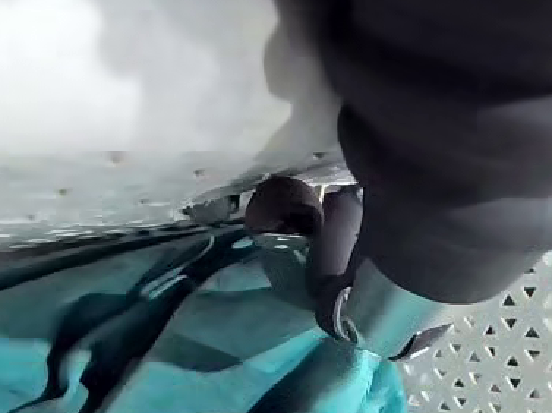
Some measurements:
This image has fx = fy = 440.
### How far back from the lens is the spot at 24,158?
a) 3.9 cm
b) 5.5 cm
b) 5.5 cm

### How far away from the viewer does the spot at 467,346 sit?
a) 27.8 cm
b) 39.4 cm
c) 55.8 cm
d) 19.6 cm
d) 19.6 cm

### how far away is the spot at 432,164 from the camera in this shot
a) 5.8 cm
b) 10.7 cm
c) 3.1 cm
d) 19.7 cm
a) 5.8 cm

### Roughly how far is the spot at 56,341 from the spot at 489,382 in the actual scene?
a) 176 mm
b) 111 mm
a) 176 mm

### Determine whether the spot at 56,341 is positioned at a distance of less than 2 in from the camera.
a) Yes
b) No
b) No

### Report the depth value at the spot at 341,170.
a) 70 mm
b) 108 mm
b) 108 mm

